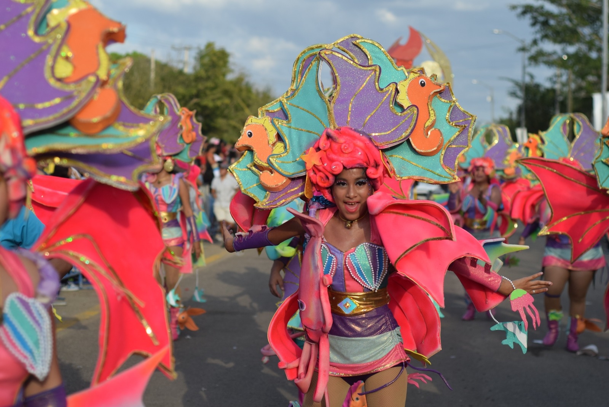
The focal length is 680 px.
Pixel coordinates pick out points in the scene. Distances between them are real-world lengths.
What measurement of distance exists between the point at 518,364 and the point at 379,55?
3.91 m

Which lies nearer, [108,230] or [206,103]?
[108,230]

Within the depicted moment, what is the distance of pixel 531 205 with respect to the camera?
29.2ft

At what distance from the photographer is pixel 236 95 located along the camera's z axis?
3419 centimetres

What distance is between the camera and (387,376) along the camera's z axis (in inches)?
140

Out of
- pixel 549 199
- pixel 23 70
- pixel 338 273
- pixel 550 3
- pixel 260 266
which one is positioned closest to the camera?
pixel 23 70

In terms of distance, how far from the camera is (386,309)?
371cm

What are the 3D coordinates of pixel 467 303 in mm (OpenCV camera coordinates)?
(2136, 1308, 8828)

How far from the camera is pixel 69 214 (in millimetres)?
2277

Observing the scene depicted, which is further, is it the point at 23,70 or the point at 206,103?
the point at 206,103

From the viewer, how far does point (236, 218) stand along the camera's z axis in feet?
14.4

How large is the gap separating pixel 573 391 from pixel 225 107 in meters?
28.4

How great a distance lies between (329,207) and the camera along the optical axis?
12.4ft

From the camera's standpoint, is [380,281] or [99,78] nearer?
[99,78]

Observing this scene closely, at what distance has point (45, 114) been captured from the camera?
202 centimetres

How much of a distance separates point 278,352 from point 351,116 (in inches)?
56.4

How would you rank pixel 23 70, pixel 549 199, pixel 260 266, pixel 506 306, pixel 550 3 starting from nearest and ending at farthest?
1. pixel 23 70
2. pixel 549 199
3. pixel 506 306
4. pixel 260 266
5. pixel 550 3

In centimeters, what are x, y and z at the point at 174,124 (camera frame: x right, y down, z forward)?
(-158, -96, 820)

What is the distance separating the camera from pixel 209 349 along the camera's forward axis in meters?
6.97

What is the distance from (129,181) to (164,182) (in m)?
5.66

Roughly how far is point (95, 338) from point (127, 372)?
5301 mm

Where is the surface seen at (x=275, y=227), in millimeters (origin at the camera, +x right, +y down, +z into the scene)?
(-170, 138, 3955)

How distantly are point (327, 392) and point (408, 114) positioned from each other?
161 centimetres
